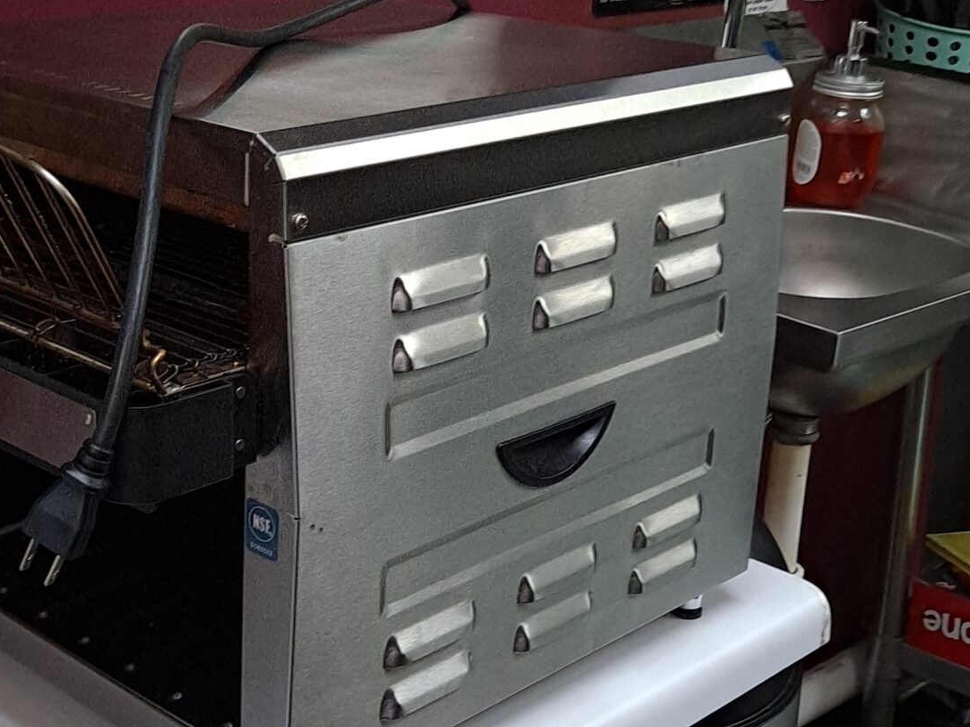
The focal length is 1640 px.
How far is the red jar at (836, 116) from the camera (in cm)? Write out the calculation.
Endpoints: (854, 24), (828, 207)
Actual size ≈ 20.6 cm
Size in the image = √((854 − 828)² + (207 − 24)²) = 185 px
Depth = focal length × actual size / size in the image = 1640 × 20.6 / 185 = 182.6 cm
